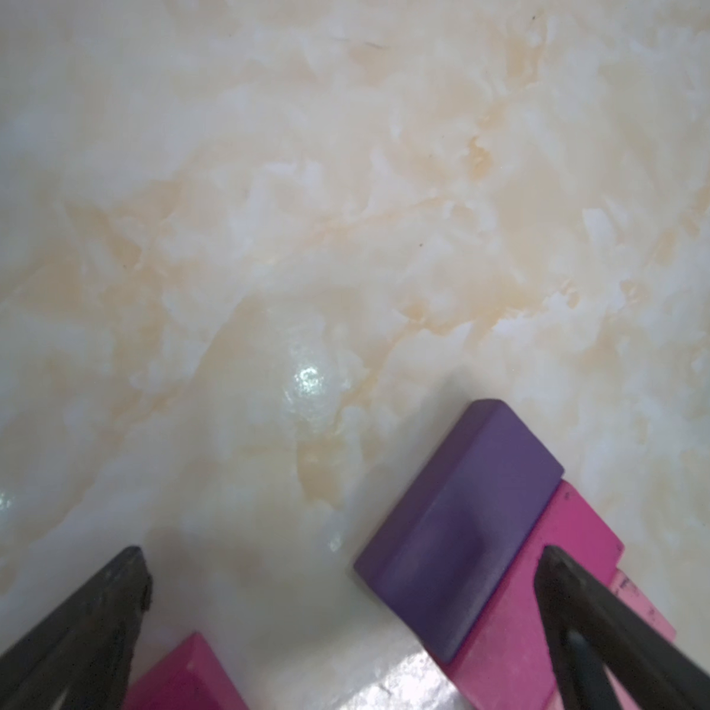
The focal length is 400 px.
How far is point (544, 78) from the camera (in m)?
0.157
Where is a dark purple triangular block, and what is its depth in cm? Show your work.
Pixel: (435, 560)
Endpoints: (398, 616), (530, 432)
Span in the image = sqrt((530 - 398)^2 + (616 - 432)^2) = 226 px
Actual span: about 5.8 cm
Distance from the camera = focal length * actual span / span in the image = 400 * 5.8 / 226 = 10.3 cm
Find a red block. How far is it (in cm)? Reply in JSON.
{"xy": [186, 681], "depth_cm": 8.3}
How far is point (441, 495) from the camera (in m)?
0.105
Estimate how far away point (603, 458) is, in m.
0.139
